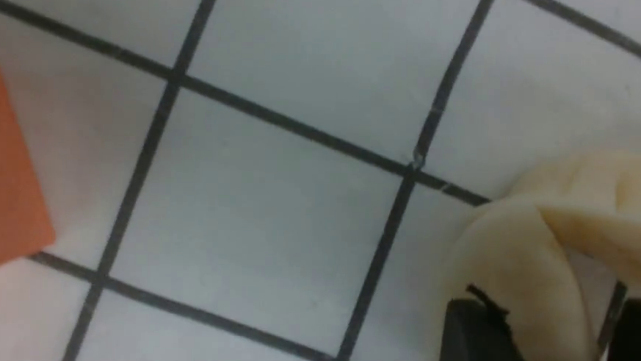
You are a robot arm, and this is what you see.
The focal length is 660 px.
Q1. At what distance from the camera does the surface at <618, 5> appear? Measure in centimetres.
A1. 14.2 cm from the camera.

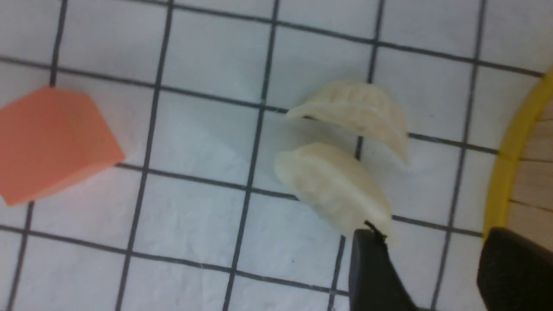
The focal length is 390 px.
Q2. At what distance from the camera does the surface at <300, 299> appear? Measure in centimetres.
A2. 18.8 cm from the camera.

